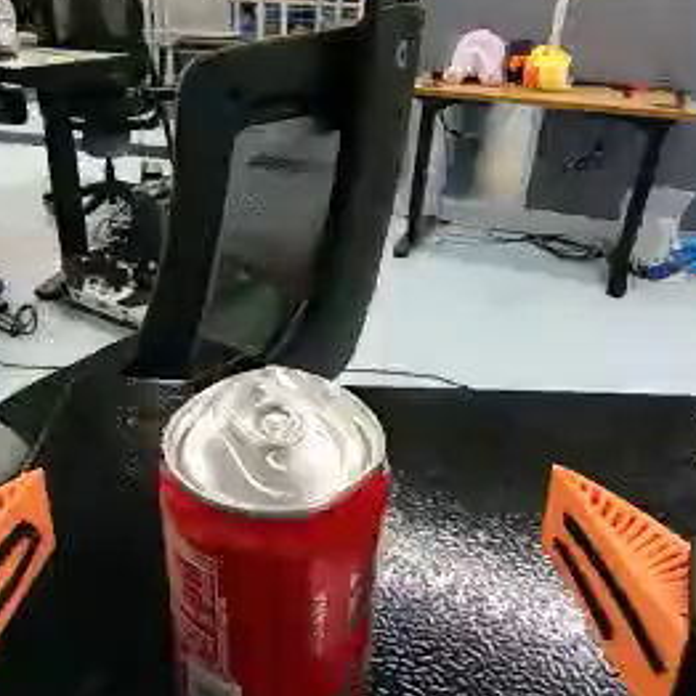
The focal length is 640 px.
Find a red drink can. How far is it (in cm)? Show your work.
Pixel: (272, 614)
Edge pixels: (168, 575), (375, 575)
Size in pixels = 375 − 168 = 207 px
True size ≈ 4.9 cm
Depth = focal length × true size / size in pixels = 640 × 4.9 / 207 = 15.1 cm
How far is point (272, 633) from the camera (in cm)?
14.7
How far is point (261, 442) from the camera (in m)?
0.141
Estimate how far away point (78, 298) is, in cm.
212.5
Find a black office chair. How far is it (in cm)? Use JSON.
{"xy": [306, 192], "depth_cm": 49.0}
